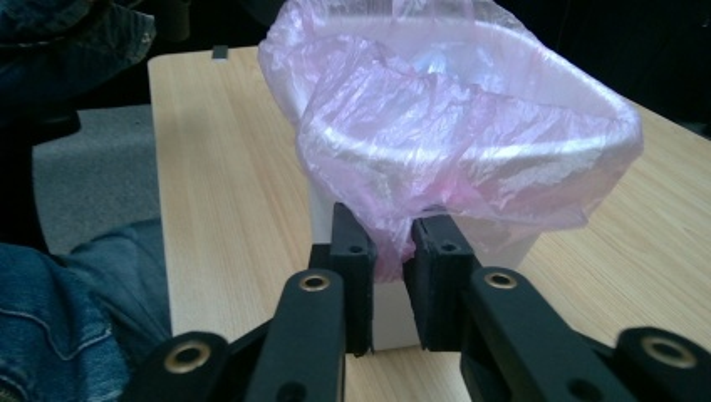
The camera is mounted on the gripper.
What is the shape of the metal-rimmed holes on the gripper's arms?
Round.
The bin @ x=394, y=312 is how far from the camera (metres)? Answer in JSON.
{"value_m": 0.186}
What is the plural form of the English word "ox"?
Oxen.
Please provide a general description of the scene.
A black two-jawed gripper extends over a pale wooden table toward a white container lined with a translucent pink plastic bag. The jaws are positioned at the gathered lower edge of the bag. Denim clothing is visible at the left side, and the background is dark.
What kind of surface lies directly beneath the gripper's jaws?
A light wood-grain tabletop.
